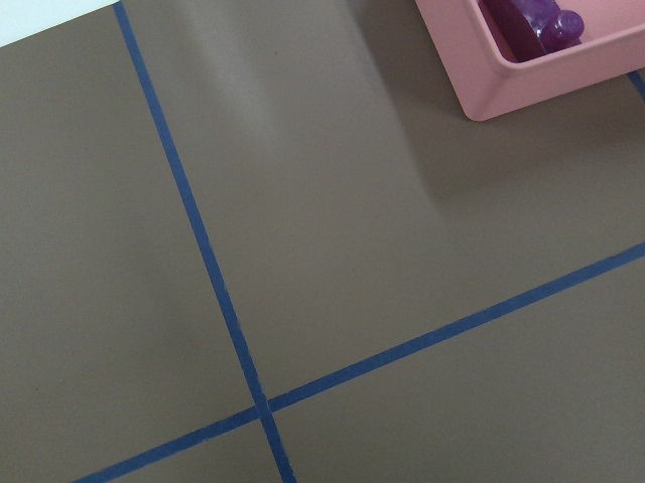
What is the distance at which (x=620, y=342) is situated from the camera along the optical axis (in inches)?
14.27

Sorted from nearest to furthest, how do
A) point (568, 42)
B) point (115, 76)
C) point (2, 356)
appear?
point (568, 42) < point (2, 356) < point (115, 76)

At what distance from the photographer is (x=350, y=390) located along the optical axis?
364 mm

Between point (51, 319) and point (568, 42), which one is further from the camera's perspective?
point (51, 319)

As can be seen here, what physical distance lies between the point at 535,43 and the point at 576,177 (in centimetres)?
11.4

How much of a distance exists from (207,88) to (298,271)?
7.42 inches

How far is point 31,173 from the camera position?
414mm

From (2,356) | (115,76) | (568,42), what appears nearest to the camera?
(568,42)

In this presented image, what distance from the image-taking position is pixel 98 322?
0.384 meters

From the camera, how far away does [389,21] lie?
429 millimetres

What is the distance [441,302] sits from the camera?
14.77 inches

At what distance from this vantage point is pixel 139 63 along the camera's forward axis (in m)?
0.432

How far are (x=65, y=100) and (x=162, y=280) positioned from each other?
196 mm

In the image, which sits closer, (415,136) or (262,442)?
(262,442)

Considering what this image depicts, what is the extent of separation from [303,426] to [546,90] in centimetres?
32.4

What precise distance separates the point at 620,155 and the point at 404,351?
24.6cm

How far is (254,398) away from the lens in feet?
1.201

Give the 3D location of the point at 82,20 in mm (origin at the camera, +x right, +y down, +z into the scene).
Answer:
(-230, -214, 445)

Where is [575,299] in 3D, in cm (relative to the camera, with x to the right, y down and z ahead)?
(20.0, 4.4, 37.1)

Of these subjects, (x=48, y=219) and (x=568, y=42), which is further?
(x=48, y=219)

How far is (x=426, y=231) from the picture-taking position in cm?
38.7

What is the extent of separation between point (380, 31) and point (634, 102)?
9.02 inches

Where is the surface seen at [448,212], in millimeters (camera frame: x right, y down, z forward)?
(105, -26, 390)
